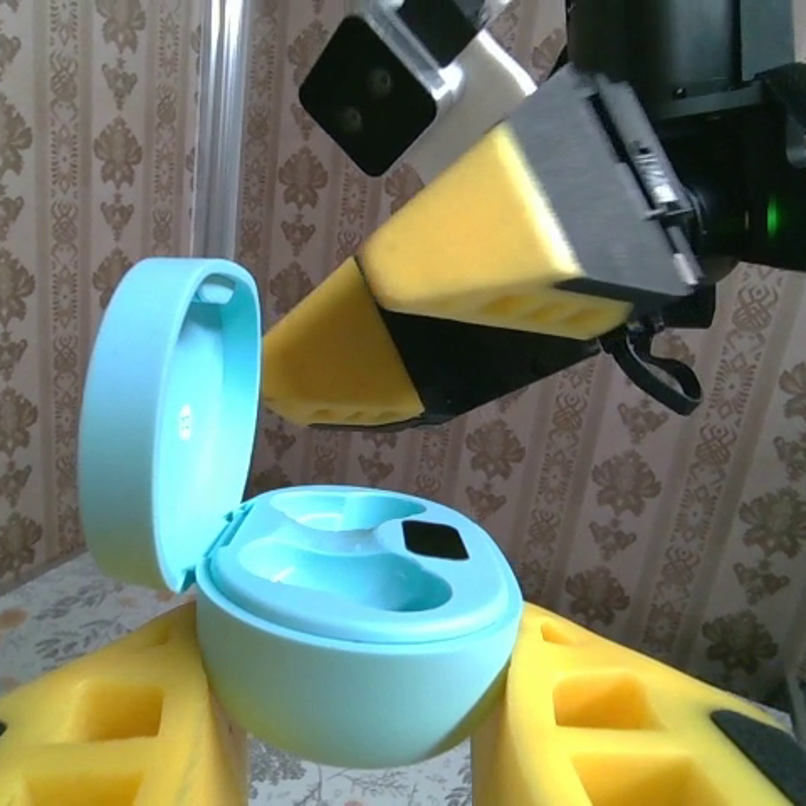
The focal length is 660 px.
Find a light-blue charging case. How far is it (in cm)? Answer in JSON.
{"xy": [358, 608], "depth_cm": 6.6}
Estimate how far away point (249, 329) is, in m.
0.101
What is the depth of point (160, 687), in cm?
7.2
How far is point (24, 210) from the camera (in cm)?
61.5
